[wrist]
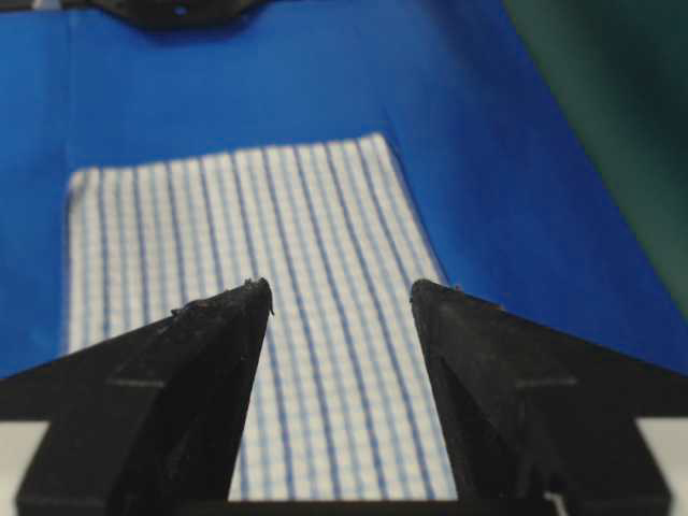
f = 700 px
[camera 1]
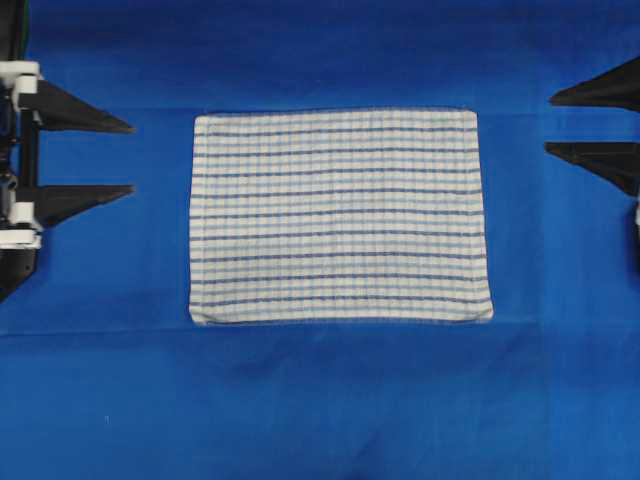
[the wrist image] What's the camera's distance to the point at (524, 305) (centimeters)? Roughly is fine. 51
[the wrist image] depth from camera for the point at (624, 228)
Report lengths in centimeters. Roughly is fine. 57
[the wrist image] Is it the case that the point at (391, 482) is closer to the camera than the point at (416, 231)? Yes.
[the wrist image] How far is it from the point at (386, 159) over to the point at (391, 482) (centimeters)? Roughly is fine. 28
